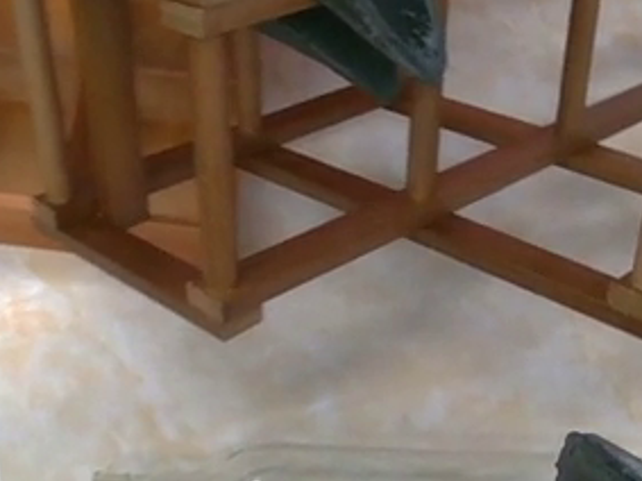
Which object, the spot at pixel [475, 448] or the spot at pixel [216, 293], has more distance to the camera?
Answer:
The spot at pixel [475, 448].
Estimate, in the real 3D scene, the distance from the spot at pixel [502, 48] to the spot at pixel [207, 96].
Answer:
Roughly 0.344 m.
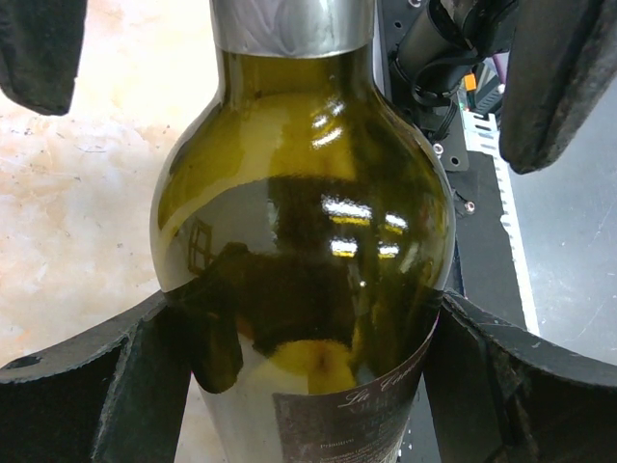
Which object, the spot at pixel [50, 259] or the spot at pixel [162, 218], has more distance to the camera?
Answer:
The spot at pixel [50, 259].
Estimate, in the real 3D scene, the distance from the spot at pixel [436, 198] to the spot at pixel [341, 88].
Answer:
Roughly 0.033 m.
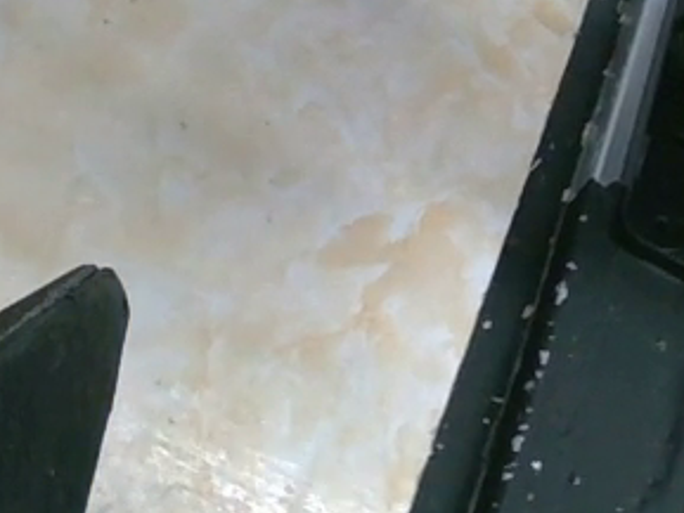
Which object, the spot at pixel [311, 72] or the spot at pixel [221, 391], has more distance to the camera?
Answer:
The spot at pixel [311, 72].
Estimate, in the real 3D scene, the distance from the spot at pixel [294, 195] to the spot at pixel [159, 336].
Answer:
Roughly 0.062 m.
